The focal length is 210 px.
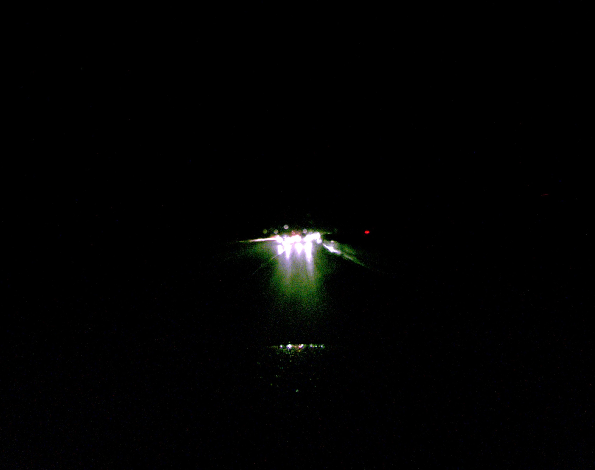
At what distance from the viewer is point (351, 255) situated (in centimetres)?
1309

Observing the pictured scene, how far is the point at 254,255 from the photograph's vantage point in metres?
17.4

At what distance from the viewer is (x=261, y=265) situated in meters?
11.9

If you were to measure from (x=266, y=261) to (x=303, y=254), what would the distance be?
4.85 m

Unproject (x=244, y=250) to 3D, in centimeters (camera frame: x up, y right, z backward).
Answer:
(-153, -654, -2505)

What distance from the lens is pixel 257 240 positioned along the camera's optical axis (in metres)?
54.2

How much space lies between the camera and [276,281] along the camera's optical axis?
777 cm

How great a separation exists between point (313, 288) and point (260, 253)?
19.6 metres

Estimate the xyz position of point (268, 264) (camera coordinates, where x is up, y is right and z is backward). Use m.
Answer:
(-1.58, -1.75, -12.18)

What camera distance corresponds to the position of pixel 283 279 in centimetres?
804

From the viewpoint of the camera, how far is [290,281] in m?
7.51

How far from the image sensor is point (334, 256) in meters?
15.0

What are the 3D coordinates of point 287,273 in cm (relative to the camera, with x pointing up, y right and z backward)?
(-159, -47, -910)

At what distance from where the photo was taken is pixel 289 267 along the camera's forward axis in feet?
36.2
